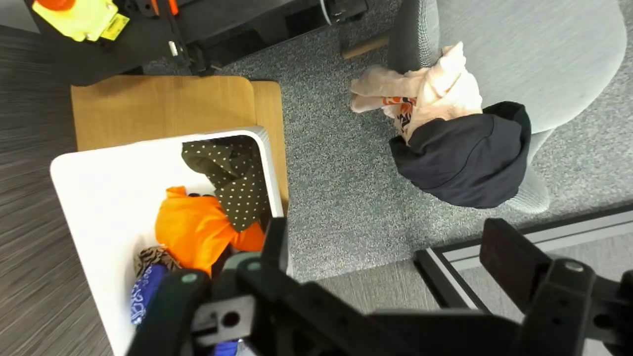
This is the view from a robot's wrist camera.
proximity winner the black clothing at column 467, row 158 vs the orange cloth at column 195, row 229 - The black clothing
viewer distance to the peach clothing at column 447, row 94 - 46.4 centimeters
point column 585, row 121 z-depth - 132.2 centimeters
